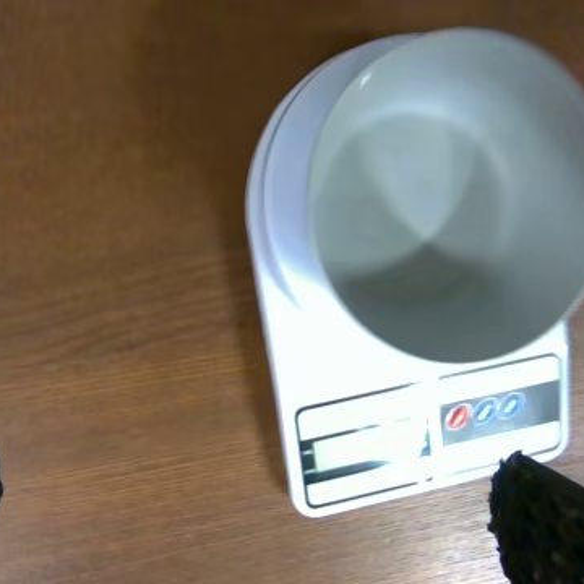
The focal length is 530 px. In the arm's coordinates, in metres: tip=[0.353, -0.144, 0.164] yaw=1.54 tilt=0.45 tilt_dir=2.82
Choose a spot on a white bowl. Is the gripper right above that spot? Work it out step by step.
White bowl: at (385, 163)
Where the gripper would land: (207, 348)
Gap right in the picture ≈ 0.074 m
Gap up in the picture ≈ 0.086 m
Picture right, in the arm's axes = (cos(yaw), sin(yaw)) = (cos(1.54), sin(1.54)) = (0.031, 1.000)
Picture up, in the arm's axes = (-sin(yaw), cos(yaw)) = (-1.000, 0.031)
Move = gap right × picture right + gap up × picture up = 0.074 × (0.031, 1.000) + 0.086 × (-1.000, 0.031) = (-0.084, 0.077) m
New position = tip + move = (0.353, -0.144) + (-0.084, 0.077) = (0.269, -0.067) m
Distance to move = √((-0.084)² + 0.077²) = 0.114 m
Lined up (within 0.02 m)? 0.114 ≥ 0.02, so no
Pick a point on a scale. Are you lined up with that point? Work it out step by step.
Scale: at (417, 446)
Where the gripper would land: (207, 348)
Gap right in the picture ≈ 0.107 m
Gap up in the picture ≈ -0.049 m
Picture right, in the arm's axes = (cos(yaw), sin(yaw)) = (cos(1.54), sin(1.54)) = (0.031, 1.000)
Picture up, in the arm's axes = (-sin(yaw), cos(yaw)) = (-1.000, 0.031)
Move = gap right × picture right + gap up × picture up = 0.107 × (0.031, 1.000) + (-0.049) × (-1.000, 0.031) = (0.052, 0.105) m
New position = tip + move = (0.353, -0.144) + (0.052, 0.105) = (0.405, -0.039) m
Distance to move = √(0.052² + 0.105²) = 0.117 m
Lined up (within 0.02 m)? 0.117 ≥ 0.02, so no
